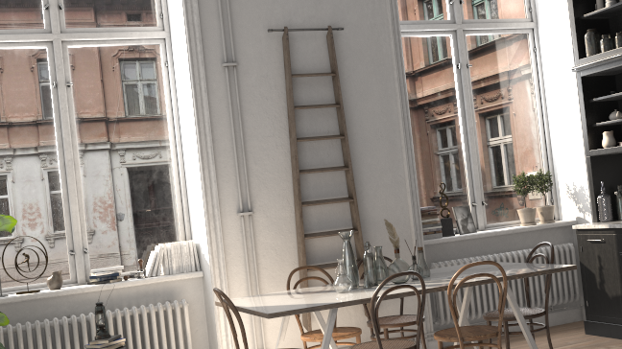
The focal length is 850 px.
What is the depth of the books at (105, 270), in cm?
651.0
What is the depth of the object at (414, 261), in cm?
588.7
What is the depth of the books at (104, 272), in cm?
648.3
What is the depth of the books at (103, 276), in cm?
649.3
